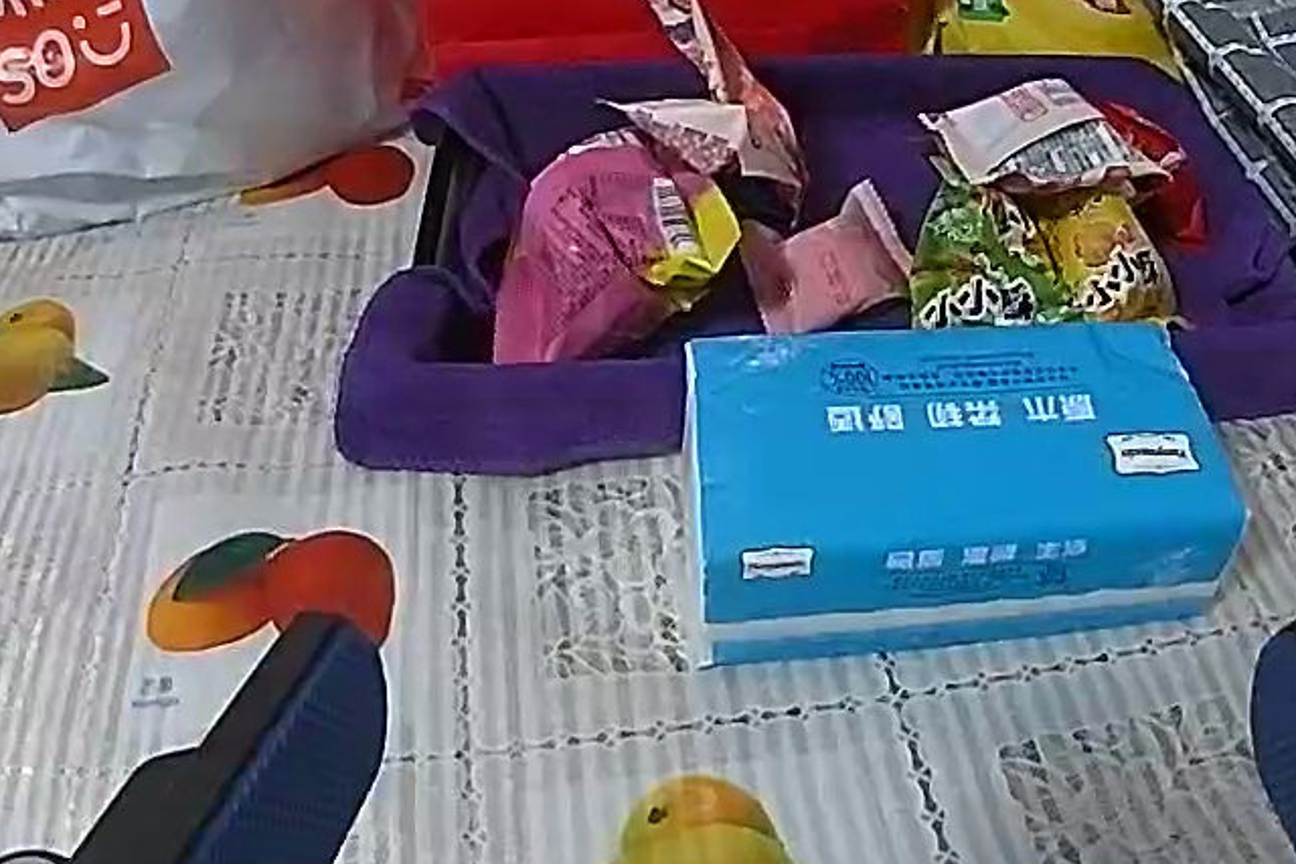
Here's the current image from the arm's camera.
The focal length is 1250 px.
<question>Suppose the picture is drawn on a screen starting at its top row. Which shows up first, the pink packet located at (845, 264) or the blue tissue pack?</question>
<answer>the pink packet</answer>
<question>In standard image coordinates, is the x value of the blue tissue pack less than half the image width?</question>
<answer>no</answer>
